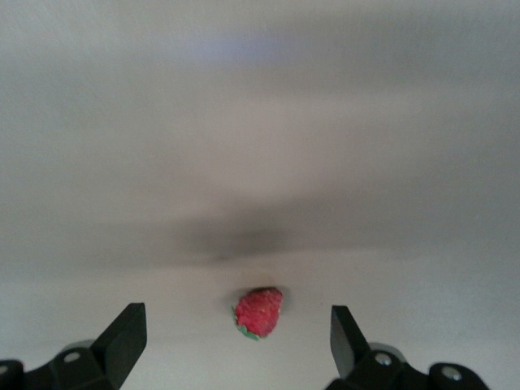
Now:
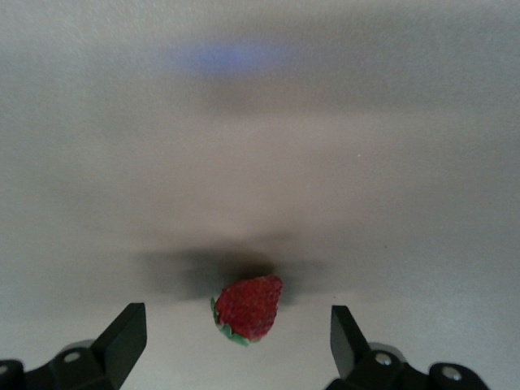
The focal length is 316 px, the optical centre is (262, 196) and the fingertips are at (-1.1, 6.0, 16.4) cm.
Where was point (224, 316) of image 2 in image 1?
[241, 320]
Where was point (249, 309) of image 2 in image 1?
[259, 315]
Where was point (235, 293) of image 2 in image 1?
[248, 304]
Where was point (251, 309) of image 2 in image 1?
[260, 315]
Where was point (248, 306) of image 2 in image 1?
[258, 313]
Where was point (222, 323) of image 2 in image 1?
[240, 325]
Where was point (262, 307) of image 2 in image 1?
[268, 313]
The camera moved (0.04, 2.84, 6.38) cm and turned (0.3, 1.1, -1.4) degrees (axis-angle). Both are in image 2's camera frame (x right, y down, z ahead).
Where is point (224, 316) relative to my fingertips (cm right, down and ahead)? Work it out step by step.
Match in image 1: (241, 320)
Lens distortion: small
Without the rotation = (241, 320) rotated by (-0.3, -1.1, 1.4) degrees = (232, 321)
Parallax in x = 232 - 224 = 8 px, too small to triangulate
Estimated depth ≈ 14.9 cm
Right of the camera = (x - centre x) × depth / focal length = (224 - 262) × 14.9 / 316 = -1.8 cm
Down from the camera = (y - centre y) × depth / focal length = (316 - 196) × 14.9 / 316 = 5.7 cm
From the fingertips = (right, down, depth) - fingertips = (-1.8, 5.7, 14.9) - (-1.1, 6.0, 16.4) = (-0.7, -0.3, -1.5) cm
Between the fingers? yes
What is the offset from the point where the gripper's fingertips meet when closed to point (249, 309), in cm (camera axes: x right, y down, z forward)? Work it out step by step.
Match in image 1: (259, 315)
Lens distortion: small
Without the rotation = (259, 315) rotated by (-0.3, -1.1, 1.4) degrees = (250, 317)
Parallax in y = 317 - 309 = 8 px, too small to triangulate
Estimated depth ≈ 14.8 cm
Right of the camera = (x - centre x) × depth / focal length = (249 - 262) × 14.8 / 316 = -0.6 cm
Down from the camera = (y - centre y) × depth / focal length = (309 - 196) × 14.8 / 316 = 5.3 cm
From the fingertips = (right, down, depth) - fingertips = (-0.6, 5.3, 14.8) - (-1.1, 6.0, 16.4) = (0.5, -0.7, -1.6) cm
Between the fingers? yes
